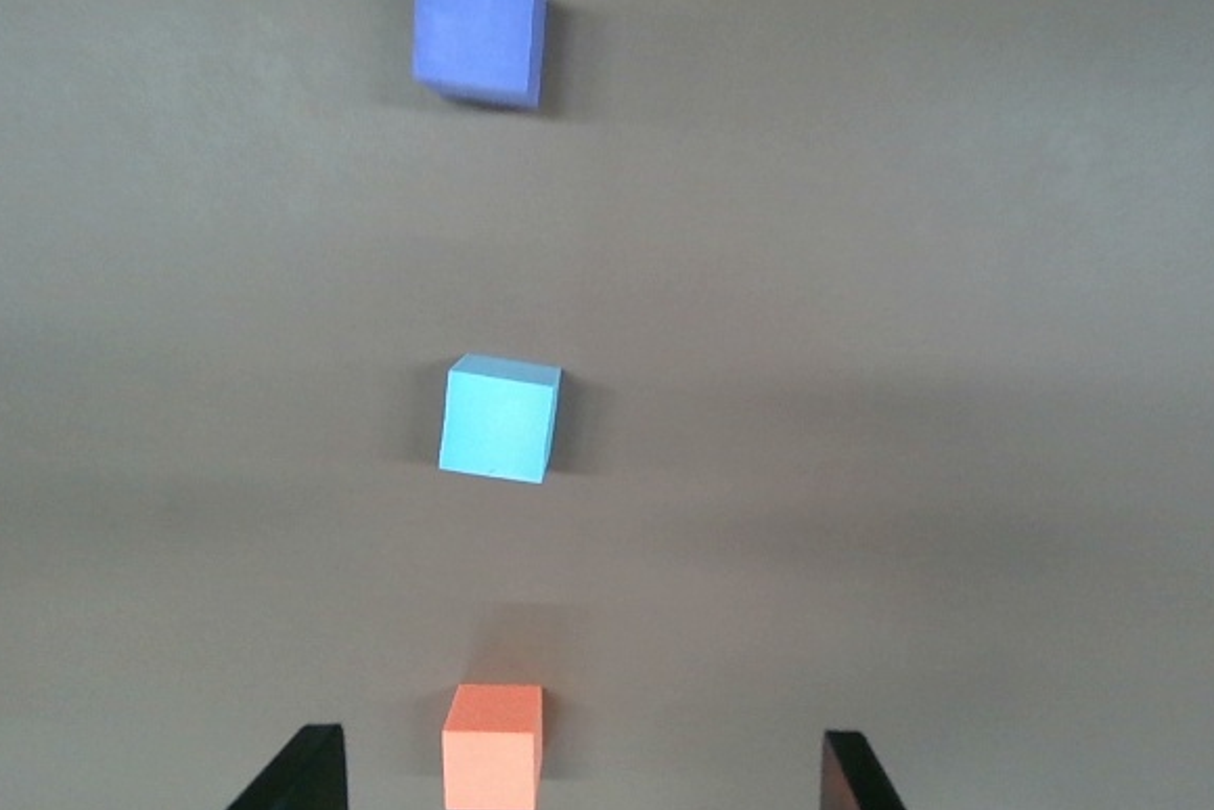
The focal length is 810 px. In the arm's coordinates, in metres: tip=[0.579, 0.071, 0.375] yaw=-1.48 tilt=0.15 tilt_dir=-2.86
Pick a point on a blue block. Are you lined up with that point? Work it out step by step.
Blue block: at (499, 398)
Going straight down, the gripper lands at: (606, 395)
Gap right in the picture ~ -0.061 m
Gap up in the picture ~ 0.012 m
Picture right, in the arm's axes = (cos(yaw), sin(yaw)) = (cos(-1.48), sin(-1.48)) = (0.091, -0.996)
Picture up, in the arm's axes = (-sin(yaw), cos(yaw)) = (0.996, 0.091)
Move = gap right * picture right + gap up * picture up = -0.061 * (0.091, -0.996) + 0.012 * (0.996, 0.091) = (0.006, 0.062) m
Target = tip + move = (0.579, 0.071) + (0.006, 0.062) = (0.585, 0.133) m
Distance to move = sqrt(0.006**2 + 0.062**2) = 0.062 m
Lined up (within 0.02 m)? 0.062 >= 0.02, so no
